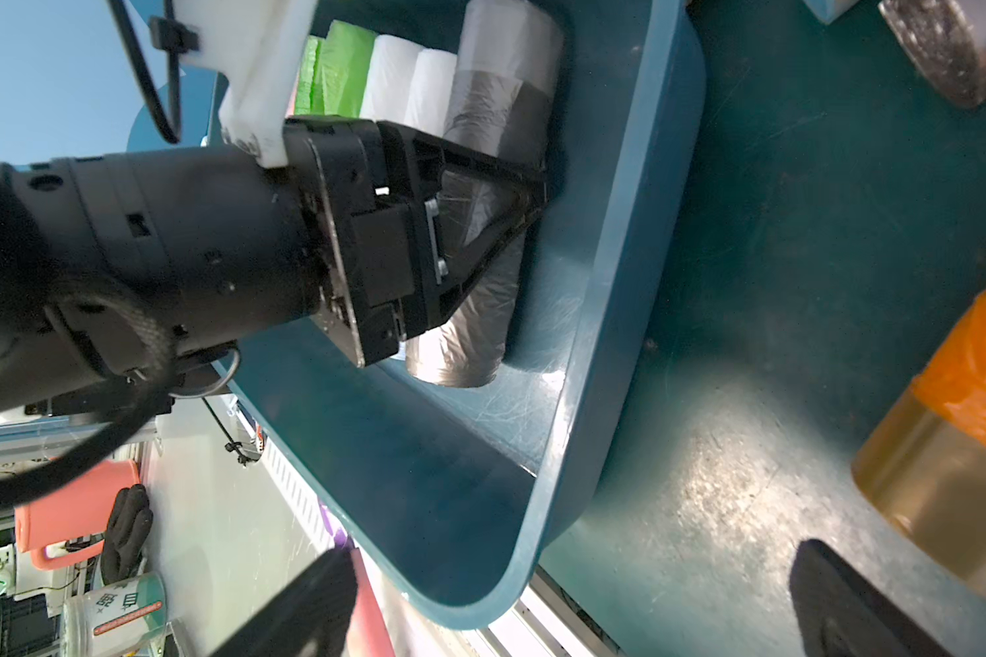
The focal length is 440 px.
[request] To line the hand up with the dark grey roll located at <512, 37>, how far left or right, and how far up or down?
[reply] 2.3 centimetres to the left, 10.7 centimetres up
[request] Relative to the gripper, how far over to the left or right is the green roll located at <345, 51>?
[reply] 12.9 centimetres to the left
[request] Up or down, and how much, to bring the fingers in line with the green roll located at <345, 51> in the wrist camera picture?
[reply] 10.8 centimetres up
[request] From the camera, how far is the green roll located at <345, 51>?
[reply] 26.2 centimetres
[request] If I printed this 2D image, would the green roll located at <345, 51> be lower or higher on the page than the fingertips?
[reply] higher
